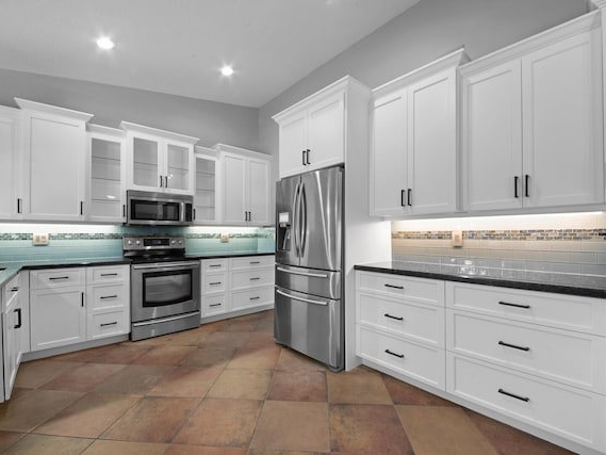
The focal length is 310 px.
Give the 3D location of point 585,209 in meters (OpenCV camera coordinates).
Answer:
(1.67, -0.11, 1.84)

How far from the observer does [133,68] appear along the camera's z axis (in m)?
3.50

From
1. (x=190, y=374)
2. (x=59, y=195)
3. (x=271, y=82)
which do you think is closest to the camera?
(x=190, y=374)

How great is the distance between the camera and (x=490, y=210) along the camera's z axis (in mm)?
2123

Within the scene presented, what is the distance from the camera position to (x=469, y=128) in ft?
7.21

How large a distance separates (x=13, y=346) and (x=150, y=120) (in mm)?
2879

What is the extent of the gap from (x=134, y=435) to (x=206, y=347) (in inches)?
52.5

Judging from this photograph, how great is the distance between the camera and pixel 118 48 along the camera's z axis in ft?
10.2

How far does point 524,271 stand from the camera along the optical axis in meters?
2.16

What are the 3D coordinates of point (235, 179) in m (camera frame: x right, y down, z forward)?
(-0.95, -0.68, 4.36)

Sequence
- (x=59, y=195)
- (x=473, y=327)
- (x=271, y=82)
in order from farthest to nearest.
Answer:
1. (x=271, y=82)
2. (x=59, y=195)
3. (x=473, y=327)

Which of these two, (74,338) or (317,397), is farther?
(74,338)

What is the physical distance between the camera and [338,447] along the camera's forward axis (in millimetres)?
1678

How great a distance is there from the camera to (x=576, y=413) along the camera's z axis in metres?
1.55

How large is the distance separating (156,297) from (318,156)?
237 centimetres

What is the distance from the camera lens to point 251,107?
4903 mm

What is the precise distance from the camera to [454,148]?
2237mm

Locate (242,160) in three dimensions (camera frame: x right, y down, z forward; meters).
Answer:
(-0.88, -0.97, 4.44)

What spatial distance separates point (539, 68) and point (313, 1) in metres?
1.85

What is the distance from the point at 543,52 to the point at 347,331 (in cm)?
232

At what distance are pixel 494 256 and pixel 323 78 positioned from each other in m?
2.81

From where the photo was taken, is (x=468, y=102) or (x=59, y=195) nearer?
(x=468, y=102)

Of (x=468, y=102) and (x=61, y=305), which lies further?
(x=61, y=305)
